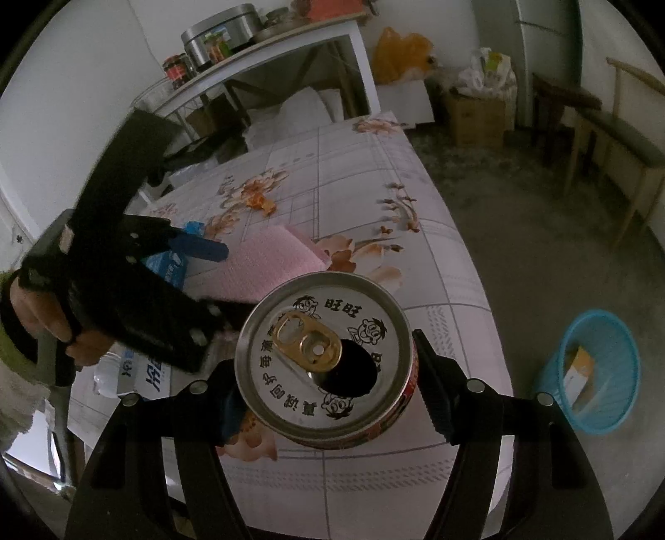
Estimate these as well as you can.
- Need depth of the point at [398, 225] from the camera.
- about 238mm
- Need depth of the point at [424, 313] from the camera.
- about 177mm
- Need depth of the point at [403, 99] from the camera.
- about 1177mm
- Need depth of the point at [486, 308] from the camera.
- about 172mm
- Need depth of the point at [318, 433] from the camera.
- about 68mm
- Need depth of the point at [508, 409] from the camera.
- about 64mm
